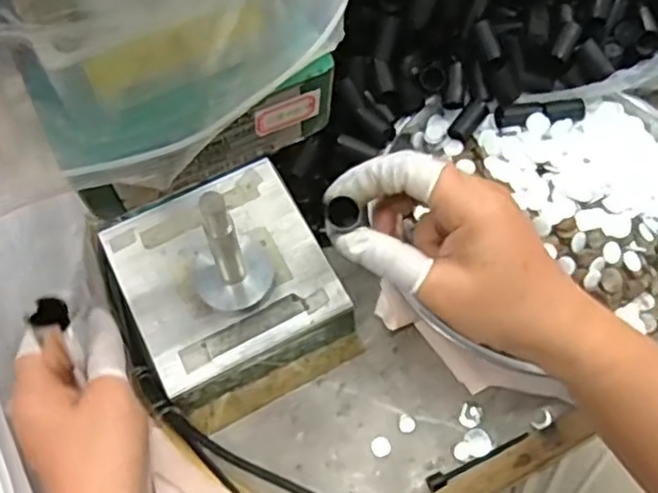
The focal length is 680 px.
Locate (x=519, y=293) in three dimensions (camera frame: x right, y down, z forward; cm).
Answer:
(8.6, 2.1, 30.7)

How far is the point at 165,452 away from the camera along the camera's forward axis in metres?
0.409

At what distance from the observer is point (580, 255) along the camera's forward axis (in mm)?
425

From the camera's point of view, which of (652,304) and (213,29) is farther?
(652,304)

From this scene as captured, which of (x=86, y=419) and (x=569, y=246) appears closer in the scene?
(x=86, y=419)

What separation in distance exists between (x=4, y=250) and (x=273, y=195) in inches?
6.64

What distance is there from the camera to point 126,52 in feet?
0.646

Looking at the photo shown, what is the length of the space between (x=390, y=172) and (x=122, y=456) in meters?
0.189

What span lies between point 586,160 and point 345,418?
0.237 metres

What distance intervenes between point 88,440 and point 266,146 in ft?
0.592

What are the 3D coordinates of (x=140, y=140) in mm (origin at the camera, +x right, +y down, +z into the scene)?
(-60, -34, 216)

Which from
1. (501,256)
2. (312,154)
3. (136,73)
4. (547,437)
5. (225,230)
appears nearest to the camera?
(136,73)

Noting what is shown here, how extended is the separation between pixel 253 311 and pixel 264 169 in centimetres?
10.2

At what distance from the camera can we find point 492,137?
0.467 m

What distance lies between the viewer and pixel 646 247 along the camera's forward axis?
1.454 feet

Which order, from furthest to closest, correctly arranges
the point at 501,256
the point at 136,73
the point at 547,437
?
the point at 547,437, the point at 501,256, the point at 136,73

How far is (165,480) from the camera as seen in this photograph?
1.330 feet

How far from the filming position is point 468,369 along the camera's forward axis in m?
0.440

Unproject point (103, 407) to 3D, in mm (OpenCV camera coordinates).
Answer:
(-113, 81, 336)

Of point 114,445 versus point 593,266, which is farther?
point 593,266

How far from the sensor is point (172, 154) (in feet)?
0.656

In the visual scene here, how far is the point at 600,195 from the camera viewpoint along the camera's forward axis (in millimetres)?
444

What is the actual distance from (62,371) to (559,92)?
1.204 feet
